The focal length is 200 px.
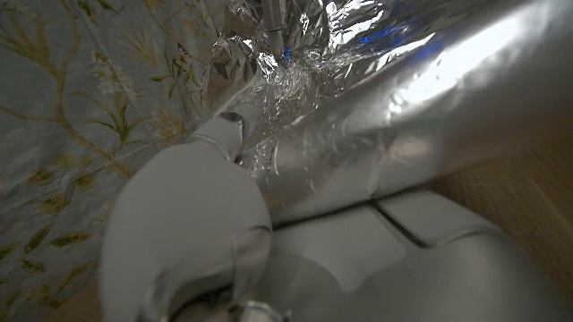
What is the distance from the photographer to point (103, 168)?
1.302 feet

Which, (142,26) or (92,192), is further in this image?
(142,26)

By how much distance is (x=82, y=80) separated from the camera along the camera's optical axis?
0.39 meters

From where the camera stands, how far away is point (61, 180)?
34.4 cm

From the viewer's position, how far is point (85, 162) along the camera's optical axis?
0.37 meters

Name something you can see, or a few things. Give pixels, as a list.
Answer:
- shiny roll (403, 116)

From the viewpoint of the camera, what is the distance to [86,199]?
37.1 centimetres

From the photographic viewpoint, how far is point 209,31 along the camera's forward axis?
74.5cm

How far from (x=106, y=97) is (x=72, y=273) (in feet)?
1.03

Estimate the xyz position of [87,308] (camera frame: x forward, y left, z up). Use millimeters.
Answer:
(308, 302, -203)

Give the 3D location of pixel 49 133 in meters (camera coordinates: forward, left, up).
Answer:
(0.338, 0.395, 0.050)

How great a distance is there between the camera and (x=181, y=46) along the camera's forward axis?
0.62 metres

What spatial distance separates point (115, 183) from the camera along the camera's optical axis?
41.3 cm

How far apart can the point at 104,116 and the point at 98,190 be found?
0.14 metres

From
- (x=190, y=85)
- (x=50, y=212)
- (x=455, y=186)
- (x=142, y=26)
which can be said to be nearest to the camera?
(x=455, y=186)

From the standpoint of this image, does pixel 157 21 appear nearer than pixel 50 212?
No

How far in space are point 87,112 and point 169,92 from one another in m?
0.20

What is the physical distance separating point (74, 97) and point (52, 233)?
0.734ft
